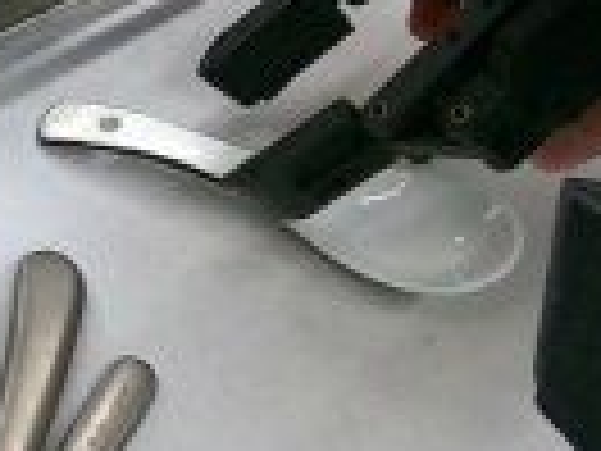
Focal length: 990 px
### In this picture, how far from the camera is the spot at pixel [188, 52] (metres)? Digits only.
0.316

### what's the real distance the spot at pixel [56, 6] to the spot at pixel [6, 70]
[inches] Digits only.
1.3

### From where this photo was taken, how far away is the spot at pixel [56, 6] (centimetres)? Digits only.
30.6

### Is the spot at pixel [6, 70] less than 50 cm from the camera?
yes

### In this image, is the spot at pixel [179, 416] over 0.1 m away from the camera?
yes

